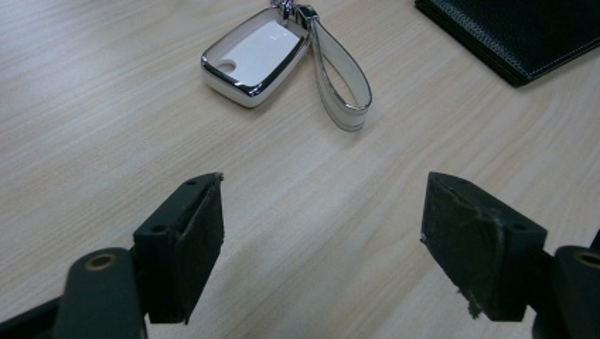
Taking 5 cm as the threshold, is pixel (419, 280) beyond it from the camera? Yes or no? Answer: Yes.
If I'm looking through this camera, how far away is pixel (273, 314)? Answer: About 11 cm.
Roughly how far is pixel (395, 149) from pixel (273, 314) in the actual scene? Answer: About 10 cm.
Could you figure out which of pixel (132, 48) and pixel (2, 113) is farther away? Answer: Pixel (132, 48).
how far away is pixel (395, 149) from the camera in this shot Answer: About 15 cm.
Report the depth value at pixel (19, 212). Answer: About 12 cm.
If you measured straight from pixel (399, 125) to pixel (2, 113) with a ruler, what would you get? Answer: About 20 cm.
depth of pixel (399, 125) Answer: About 16 cm.
